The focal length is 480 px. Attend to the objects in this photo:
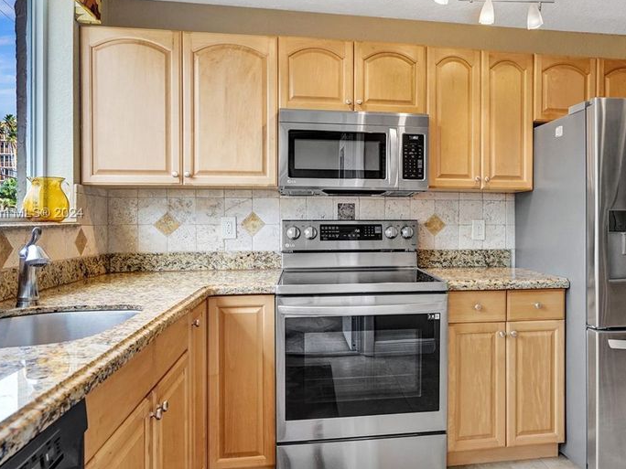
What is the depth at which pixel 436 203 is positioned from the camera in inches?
111

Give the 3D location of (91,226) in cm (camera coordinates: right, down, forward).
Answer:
(-109, -5, 262)

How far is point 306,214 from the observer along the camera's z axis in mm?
2792

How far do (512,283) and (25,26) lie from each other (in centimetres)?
246

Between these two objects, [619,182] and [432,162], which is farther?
[432,162]

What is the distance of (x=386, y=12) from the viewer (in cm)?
269

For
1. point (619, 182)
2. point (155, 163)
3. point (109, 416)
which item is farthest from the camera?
point (155, 163)

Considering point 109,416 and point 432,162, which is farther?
point 432,162

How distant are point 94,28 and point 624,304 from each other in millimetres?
2796

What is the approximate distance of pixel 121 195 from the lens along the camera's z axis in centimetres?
281

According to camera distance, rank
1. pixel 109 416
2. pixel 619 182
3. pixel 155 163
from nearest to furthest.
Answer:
pixel 109 416 → pixel 619 182 → pixel 155 163

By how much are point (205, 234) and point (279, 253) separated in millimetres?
422

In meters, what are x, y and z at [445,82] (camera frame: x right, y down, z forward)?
(0.72, -0.82, 2.49)

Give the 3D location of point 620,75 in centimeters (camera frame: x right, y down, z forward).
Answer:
(178, -92, 254)

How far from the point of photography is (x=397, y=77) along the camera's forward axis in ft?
8.14

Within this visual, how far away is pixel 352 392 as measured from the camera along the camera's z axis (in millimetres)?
2202

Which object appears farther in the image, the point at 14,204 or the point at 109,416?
the point at 14,204

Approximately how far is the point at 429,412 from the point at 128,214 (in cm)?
190

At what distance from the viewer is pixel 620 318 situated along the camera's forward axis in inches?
79.8

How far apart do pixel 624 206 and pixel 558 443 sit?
1.25 metres

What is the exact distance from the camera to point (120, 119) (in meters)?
2.46

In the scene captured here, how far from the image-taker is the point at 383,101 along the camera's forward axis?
248cm

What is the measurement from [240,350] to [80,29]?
66.9 inches
